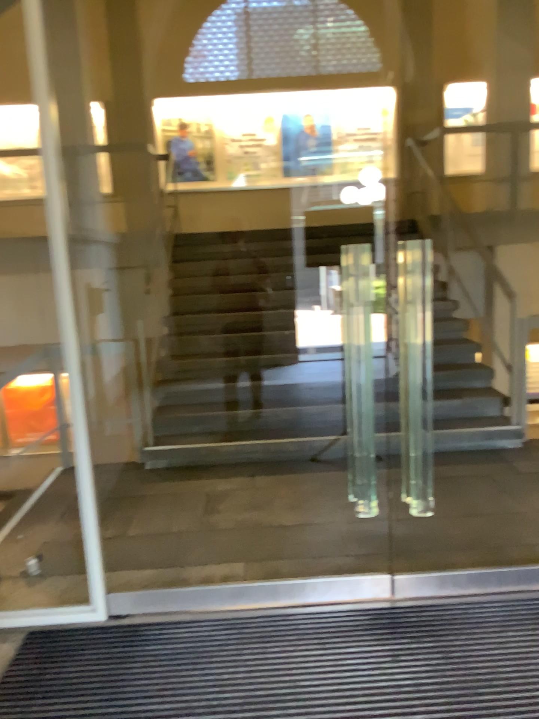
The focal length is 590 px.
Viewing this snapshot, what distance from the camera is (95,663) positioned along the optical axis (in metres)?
2.27

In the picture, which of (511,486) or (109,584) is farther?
(511,486)

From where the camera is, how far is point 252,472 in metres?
4.19

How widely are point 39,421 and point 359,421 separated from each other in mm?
2783

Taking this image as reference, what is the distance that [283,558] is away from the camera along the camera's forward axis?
9.59 feet

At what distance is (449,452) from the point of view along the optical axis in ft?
14.1

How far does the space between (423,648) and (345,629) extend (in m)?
0.32

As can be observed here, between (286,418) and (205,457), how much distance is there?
2.43 ft

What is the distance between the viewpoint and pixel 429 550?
9.68 ft

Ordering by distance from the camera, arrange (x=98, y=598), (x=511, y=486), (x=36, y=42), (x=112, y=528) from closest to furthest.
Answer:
1. (x=36, y=42)
2. (x=98, y=598)
3. (x=112, y=528)
4. (x=511, y=486)

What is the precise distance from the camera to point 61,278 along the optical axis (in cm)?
231

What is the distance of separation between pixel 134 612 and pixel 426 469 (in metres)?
2.27

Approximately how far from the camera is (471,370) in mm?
4793

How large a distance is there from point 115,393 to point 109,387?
0.20 ft

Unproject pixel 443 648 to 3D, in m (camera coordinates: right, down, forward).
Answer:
(0.67, 1.14, 2.27)

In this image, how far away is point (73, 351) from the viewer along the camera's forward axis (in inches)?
92.4

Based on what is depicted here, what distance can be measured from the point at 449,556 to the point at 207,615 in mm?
1201

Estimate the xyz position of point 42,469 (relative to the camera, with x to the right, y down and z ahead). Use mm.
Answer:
(-1633, 848, 4262)

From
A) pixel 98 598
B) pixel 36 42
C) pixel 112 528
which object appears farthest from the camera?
pixel 112 528

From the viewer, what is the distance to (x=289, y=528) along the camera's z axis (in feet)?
10.9

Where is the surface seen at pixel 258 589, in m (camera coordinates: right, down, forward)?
(-0.04, 1.04, 2.57)

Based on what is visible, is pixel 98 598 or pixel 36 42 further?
pixel 98 598
